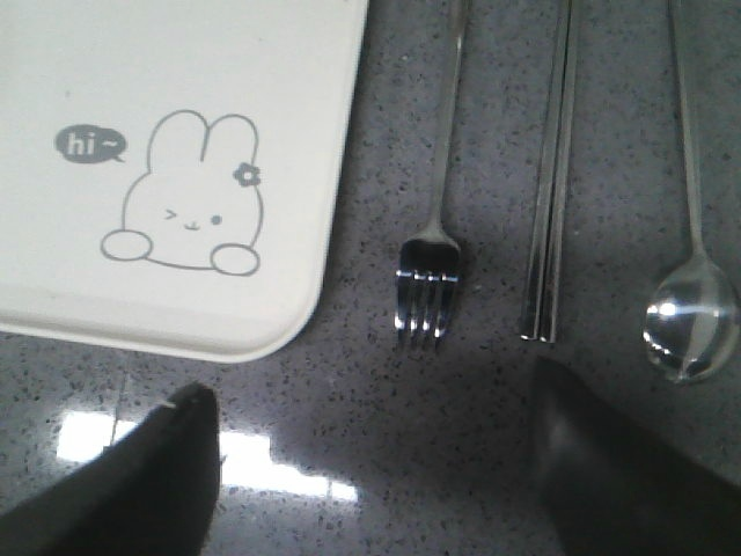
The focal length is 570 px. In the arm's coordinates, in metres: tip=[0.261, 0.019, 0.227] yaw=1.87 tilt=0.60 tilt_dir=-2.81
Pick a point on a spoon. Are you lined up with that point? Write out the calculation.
Spoon: pixel (690, 330)
Going straight down, the gripper lands at: (387, 412)
Gap right in the picture ≈ 0.121 m
Gap up in the picture ≈ 0.030 m
Picture right, in the arm's axes = (cos(yaw), sin(yaw)) = (cos(1.87), sin(1.87)) = (-0.295, 0.956)
Picture up, in the arm's axes = (-sin(yaw), cos(yaw)) = (-0.956, -0.295)
Move = gap right × picture right + gap up × picture up = 0.121 × (-0.295, 0.956) + 0.030 × (-0.956, -0.295) = (-0.064, 0.107) m
Goal = tip + move = (0.261, 0.019) + (-0.064, 0.107) = (0.197, 0.126) m
Distance to move = √((-0.064)² + 0.107²) = 0.125 m
Lined up (within 0.02 m)? 0.125 ≥ 0.02, so no
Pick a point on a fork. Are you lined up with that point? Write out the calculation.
Fork: pixel (431, 254)
Going straight down, the gripper lands at: (387, 412)
Gap right in the picture ≈ 0.019 m
Gap up in the picture ≈ 0.062 m
Picture right, in the arm's axes = (cos(yaw), sin(yaw)) = (cos(1.87), sin(1.87)) = (-0.295, 0.956)
Picture up, in the arm's axes = (-sin(yaw), cos(yaw)) = (-0.956, -0.295)
Move = gap right × picture right + gap up × picture up = 0.019 × (-0.295, 0.956) + 0.062 × (-0.956, -0.295) = (-0.065, 0.000) m
Goal = tip + move = (0.261, 0.019) + (-0.065, 0.000) = (0.196, 0.019) m
Distance to move = √((-0.065)² + 0.000²) = 0.065 m
Lined up (within 0.02 m)? 0.065 ≥ 0.02, so no
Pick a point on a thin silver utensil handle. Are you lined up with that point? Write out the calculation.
Thin silver utensil handle: pixel (454, 43)
Going straight down, the gripper lands at: (387, 412)
Gap right in the picture ≈ 0.034 m
Gap up in the picture ≈ 0.161 m
Picture right, in the arm's axes = (cos(yaw), sin(yaw)) = (cos(1.87), sin(1.87)) = (-0.295, 0.956)
Picture up, in the arm's axes = (-sin(yaw), cos(yaw)) = (-0.956, -0.295)
Move = gap right × picture right + gap up × picture up = 0.034 × (-0.295, 0.956) + 0.161 × (-0.956, -0.295) = (-0.164, -0.015) m
Goal = tip + move = (0.261, 0.019) + (-0.164, -0.015) = (0.097, 0.004) m
Distance to move = √((-0.164)² + (-0.015)²) = 0.165 m
Lined up (within 0.02 m)? 0.165 ≥ 0.02, so no
